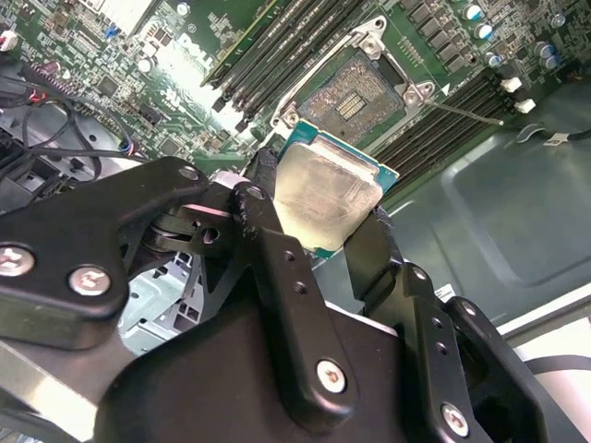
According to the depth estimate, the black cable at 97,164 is 27.9 cm from the camera.
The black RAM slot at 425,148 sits 27.7 cm from the camera.
